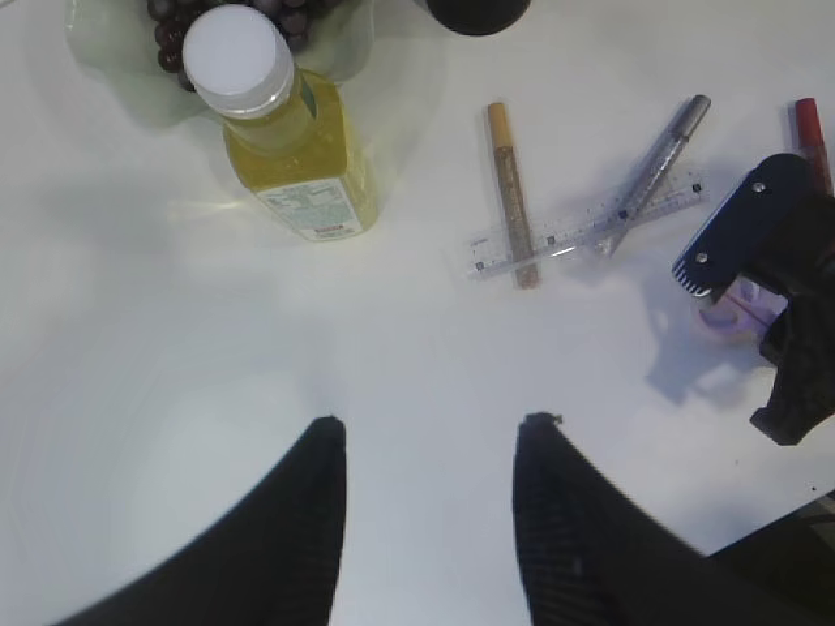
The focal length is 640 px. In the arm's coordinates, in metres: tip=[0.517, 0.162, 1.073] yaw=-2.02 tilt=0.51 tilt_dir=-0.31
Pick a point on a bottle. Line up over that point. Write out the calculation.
Bottle: at (291, 142)
Going straight down, the gripper lands at: (459, 404)
Error right in the picture ≈ -0.074 m
Error up in the picture ≈ 0.122 m
Picture right, in the arm's axes = (cos(yaw), sin(yaw)) = (cos(-2.02), sin(-2.02)) = (-0.434, -0.901)
Picture up, in the arm's axes = (-sin(yaw), cos(yaw)) = (0.901, -0.434)
Move = error right × picture right + error up × picture up = -0.074 × (-0.434, -0.901) + 0.122 × (0.901, -0.434) = (0.142, 0.014) m
Target = tip + move = (0.517, 0.162) + (0.142, 0.014) = (0.659, 0.176) m
Distance to move = √(0.142² + 0.014²) = 0.143 m
Lined up before moving (within 0.02 m)? 0.143 ≥ 0.02, so no
